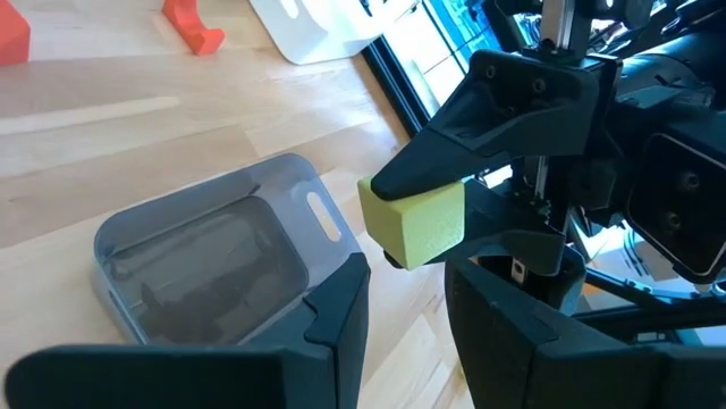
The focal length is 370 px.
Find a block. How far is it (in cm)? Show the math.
Location: (414, 223)
Opposite edges: (365, 223), (464, 223)
Size in pixels = 464 − 365 = 99 px
Actual size ≈ 4.3 cm
Distance from the camera = focal length × actual size / size in pixels = 370 × 4.3 / 99 = 16.1 cm
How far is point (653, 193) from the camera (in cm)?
16.4
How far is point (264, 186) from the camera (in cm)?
41.2
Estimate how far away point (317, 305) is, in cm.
7.2
